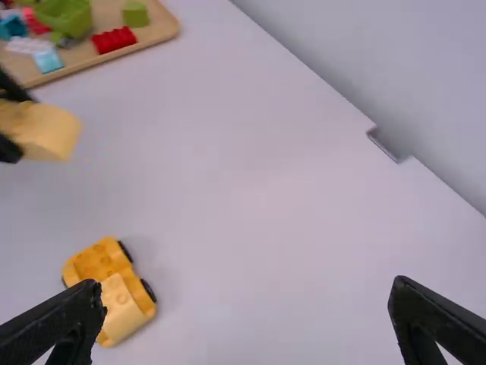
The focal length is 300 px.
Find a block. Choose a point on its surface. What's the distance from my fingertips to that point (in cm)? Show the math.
Where the fingertips would meet: at (246, 295), depth ≈ 9.5 cm
Block: at (135, 17), depth ≈ 49.3 cm
Ahead = object depth − fingertip depth = 49.3 − 9.5 = 39.8 cm
Right of the fingertips ≈ -18.2 cm
Down from the fingertips ≈ -31.7 cm
Straight-line distance = √(ahead² + right² + down²) = √(39.8² + (-18.2)² + (-31.7)²) = 54.0 cm
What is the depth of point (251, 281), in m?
0.314
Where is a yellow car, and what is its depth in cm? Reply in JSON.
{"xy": [129, 298], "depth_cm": 26.0}
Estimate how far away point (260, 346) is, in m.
0.284
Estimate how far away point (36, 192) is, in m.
0.346
